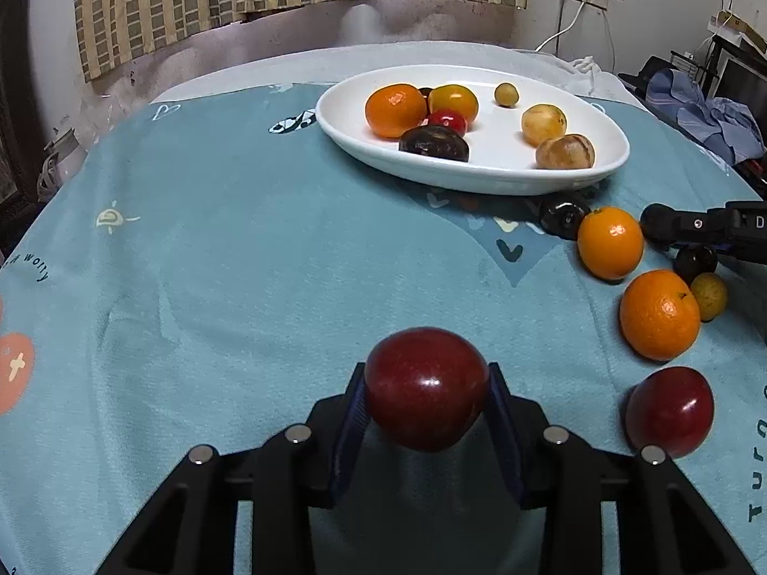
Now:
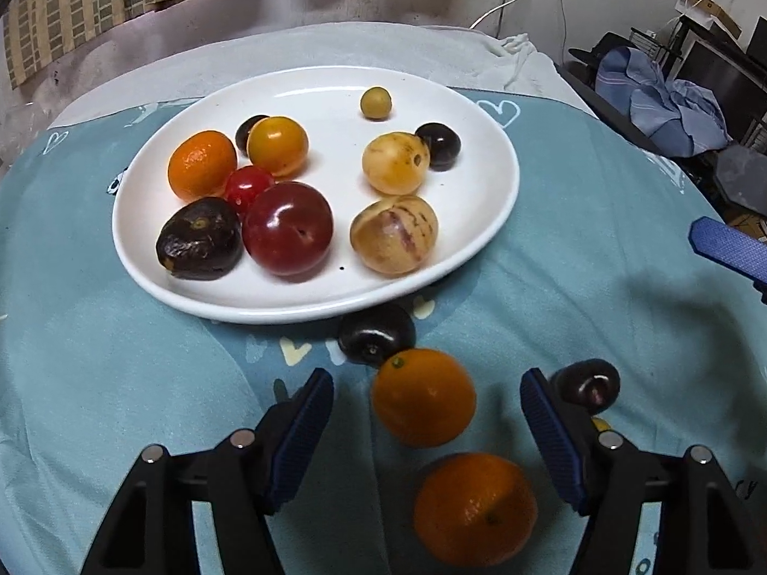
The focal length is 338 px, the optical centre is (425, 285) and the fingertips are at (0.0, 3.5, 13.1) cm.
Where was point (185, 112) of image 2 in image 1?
[348, 80]
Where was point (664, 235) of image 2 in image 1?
[725, 192]
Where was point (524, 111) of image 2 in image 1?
[608, 110]
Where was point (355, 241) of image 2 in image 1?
[548, 154]
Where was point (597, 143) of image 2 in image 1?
[667, 133]
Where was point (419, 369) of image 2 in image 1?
[609, 213]
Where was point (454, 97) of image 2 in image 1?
[564, 94]
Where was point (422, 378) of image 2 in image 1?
[612, 218]
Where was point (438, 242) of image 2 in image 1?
[595, 160]
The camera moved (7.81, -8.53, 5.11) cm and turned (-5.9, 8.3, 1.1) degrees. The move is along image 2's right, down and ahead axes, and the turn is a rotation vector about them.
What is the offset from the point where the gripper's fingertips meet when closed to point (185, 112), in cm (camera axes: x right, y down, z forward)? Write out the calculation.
Same point in image 1: (348, 80)
Lens distortion: too large to triangulate
Depth by eye: about 18.8 cm
Right of the camera: about -18.9 cm
Down from the camera: about -13.6 cm
Offset = (right, down, depth) - fingertips = (-18.9, -13.6, 18.8) - (0.0, 3.5, 13.1) = (-18.9, -17.1, 5.7) cm
Would closing now pinch that exact spot? no
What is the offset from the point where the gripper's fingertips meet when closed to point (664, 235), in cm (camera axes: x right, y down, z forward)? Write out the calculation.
Same point in image 1: (725, 192)
Lens distortion: too large to triangulate
Depth by eye: about 20.3 cm
Right of the camera: about 17.7 cm
Down from the camera: about -3.7 cm
Offset = (right, down, depth) - fingertips = (17.7, -3.7, 20.3) - (0.0, 3.5, 13.1) = (17.7, -7.2, 7.2) cm
Would closing now pinch that exact spot? no
